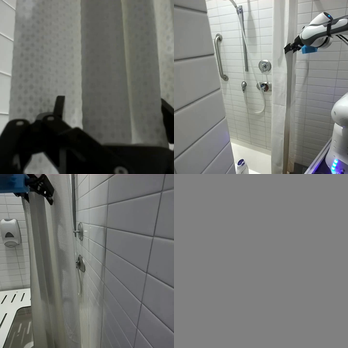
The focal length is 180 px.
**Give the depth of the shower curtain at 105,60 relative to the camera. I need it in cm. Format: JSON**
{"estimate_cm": 16.1}

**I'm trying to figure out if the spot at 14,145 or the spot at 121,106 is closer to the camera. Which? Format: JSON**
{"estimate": "spot at 14,145"}

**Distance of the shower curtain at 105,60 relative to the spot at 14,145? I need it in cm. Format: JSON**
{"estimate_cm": 10.5}

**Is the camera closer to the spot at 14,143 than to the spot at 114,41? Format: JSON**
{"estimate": true}

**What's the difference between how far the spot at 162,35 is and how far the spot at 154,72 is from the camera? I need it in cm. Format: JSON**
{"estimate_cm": 2.7}

